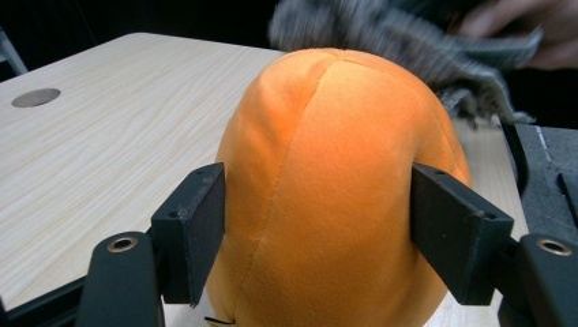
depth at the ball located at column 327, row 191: 0.08 m
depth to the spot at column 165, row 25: 1.05 m
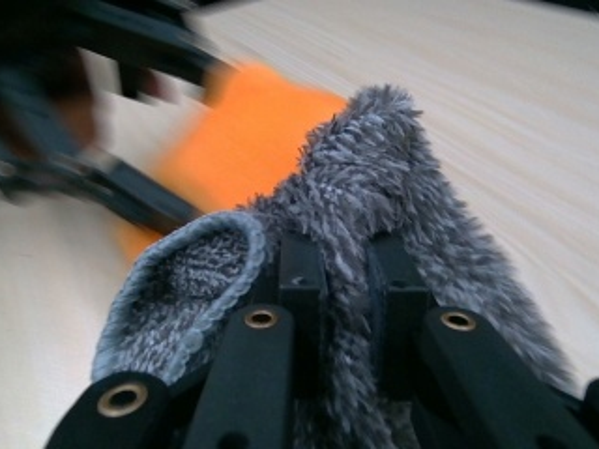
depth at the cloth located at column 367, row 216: 0.09 m
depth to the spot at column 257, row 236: 0.10 m
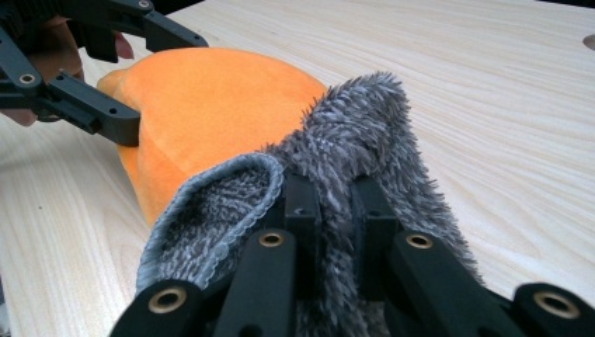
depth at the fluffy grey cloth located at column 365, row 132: 0.09 m
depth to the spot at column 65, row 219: 0.22 m
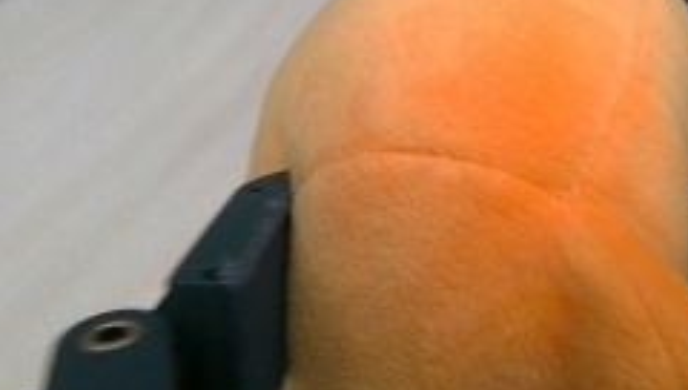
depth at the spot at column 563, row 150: 0.07 m
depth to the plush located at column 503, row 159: 0.07 m
